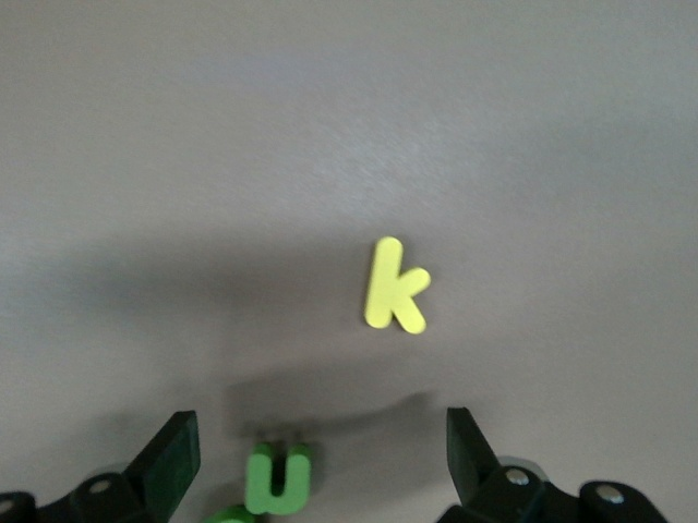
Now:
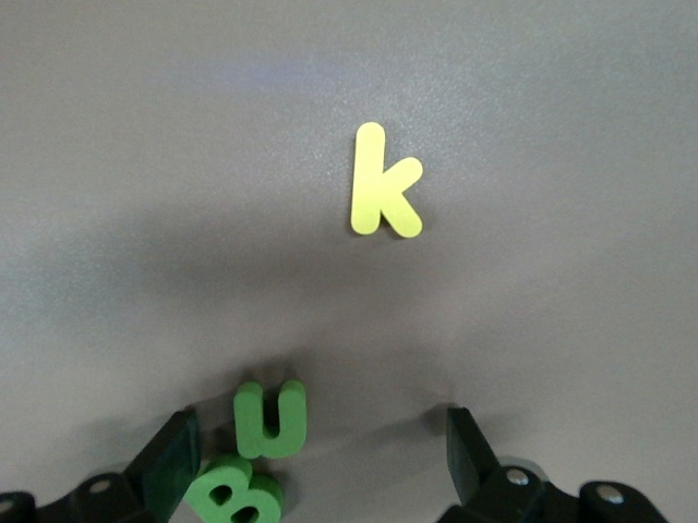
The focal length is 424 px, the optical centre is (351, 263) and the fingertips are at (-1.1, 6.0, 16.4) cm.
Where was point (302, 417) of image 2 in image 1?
[306, 479]
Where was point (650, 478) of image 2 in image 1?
out of view
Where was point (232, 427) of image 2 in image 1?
[242, 483]
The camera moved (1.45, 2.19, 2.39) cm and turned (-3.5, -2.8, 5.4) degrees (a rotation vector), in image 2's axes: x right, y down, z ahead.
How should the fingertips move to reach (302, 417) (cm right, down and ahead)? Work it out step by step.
In image 1: (306, 479)
Lens distortion: small
With the camera's turn undone = (306, 479) rotated by (3.5, 2.8, -5.4) degrees = (346, 449)
Disparity in x = 346 - 302 = 44 px
Pixels from centre = 346 - 351 = -5 px
Depth = (focal length * move right - pixels from centre * move ahead) / disparity = (424 * 1.45 - (-5) * 2.39) / 44 = (614.8 - (-11.95)) / 44 = 626.75 / 44 = 14.2 cm
Right of the camera = (x - centre x) * depth / focal length = (302 - 351) * 14.2 / 424 = -1.6 cm
Down from the camera = (y - centre y) * depth / focal length = (417 - 263) * 14.2 / 424 = 5.2 cm
From the fingertips = (right, down, depth) - fingertips = (-1.6, 5.2, 14.2) - (-1.1, 6.0, 16.4) = (-0.5, -0.8, -2.2) cm
Between the fingers? maybe
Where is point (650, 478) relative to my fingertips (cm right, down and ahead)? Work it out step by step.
In image 1: out of view, so can't triangulate
Depth: about 15.4 cm
Right of the camera: about 11.0 cm
Down from the camera: about 7.9 cm
From the fingertips = (right, down, depth) - fingertips = (11.0, 7.9, 15.4) - (-1.1, 6.0, 16.4) = (12.1, 1.9, -1.0) cm
Between the fingers? no
